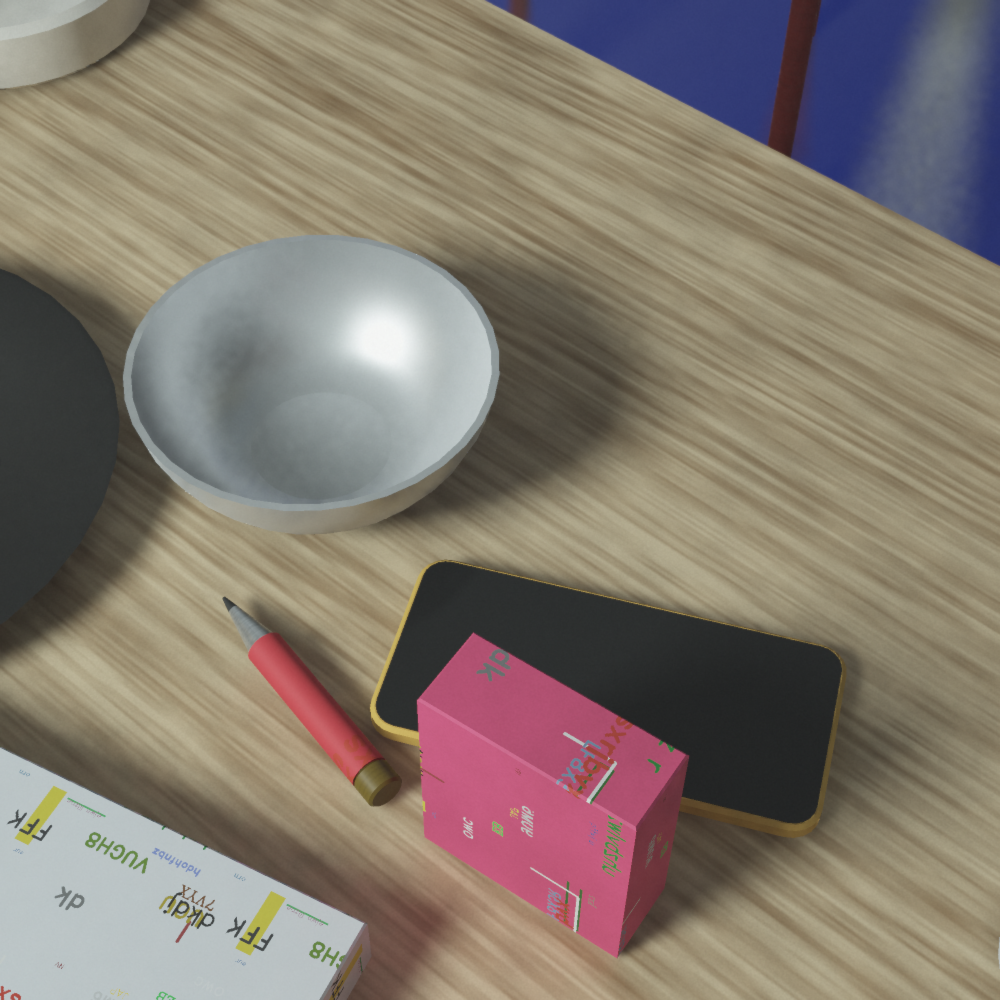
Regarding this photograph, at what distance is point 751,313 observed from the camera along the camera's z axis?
0.74 metres

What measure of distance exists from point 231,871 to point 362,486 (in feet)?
0.59

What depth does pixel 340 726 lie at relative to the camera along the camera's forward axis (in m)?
0.60

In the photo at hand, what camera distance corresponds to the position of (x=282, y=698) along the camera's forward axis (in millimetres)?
611

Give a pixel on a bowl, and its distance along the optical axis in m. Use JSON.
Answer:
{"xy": [312, 381], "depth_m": 0.708}

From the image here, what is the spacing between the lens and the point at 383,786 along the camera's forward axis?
0.58m

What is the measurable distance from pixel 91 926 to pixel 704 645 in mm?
234

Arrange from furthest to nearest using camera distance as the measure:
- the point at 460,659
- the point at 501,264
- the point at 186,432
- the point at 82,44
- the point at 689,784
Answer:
the point at 82,44 → the point at 501,264 → the point at 186,432 → the point at 689,784 → the point at 460,659

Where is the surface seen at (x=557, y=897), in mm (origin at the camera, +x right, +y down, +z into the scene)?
(18, 128, 554)

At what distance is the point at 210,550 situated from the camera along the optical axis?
660 millimetres

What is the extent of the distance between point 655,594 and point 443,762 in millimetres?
145

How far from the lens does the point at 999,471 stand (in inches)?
27.09

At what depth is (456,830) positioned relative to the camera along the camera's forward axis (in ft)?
1.85

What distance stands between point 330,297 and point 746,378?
17.5cm

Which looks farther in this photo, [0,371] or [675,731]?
[0,371]

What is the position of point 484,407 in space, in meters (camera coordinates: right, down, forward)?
(-0.006, -0.034, 0.638)

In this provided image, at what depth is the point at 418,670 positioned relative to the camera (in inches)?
24.31

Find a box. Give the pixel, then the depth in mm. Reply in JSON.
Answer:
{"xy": [548, 792], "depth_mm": 506}

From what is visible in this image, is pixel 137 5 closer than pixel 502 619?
No
